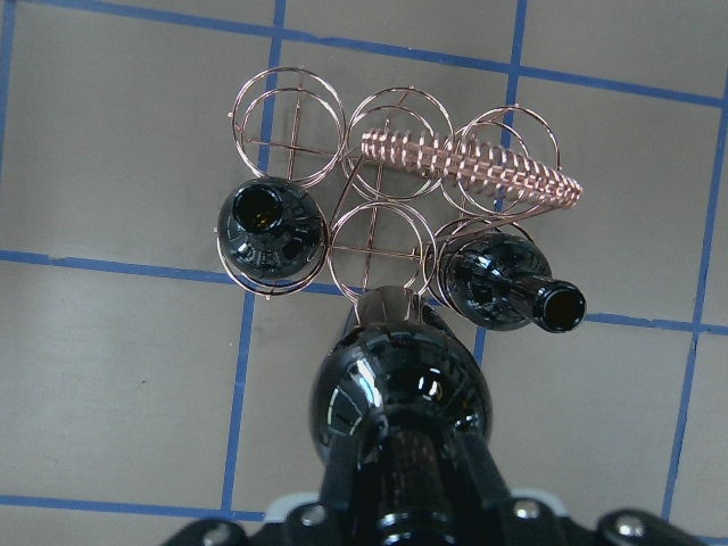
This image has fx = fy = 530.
Q: If I drew a straight line from the surface at (x=420, y=225) to the surface at (x=174, y=182), how long would it be?
A: 242 mm
Q: If I drew a straight line from the surface at (x=561, y=436) to the surface at (x=589, y=182), how long would it be?
A: 270 mm
Q: If I drew a straight line from the surface at (x=158, y=519) to the surface at (x=178, y=315), how long would it be?
A: 208 mm
Q: Is the gap between the camera and the surface at (x=498, y=457) smaller than 1300 mm? (yes/no)
A: Yes
Q: Looking at this photo, what's the depth of the surface at (x=174, y=182)?
A: 503 mm
Q: From the viewpoint of this shot, is the surface at (x=561, y=436) under 400 mm away? (yes/no)
A: No
Q: What's the depth to the surface at (x=589, y=182)?
A: 542 mm
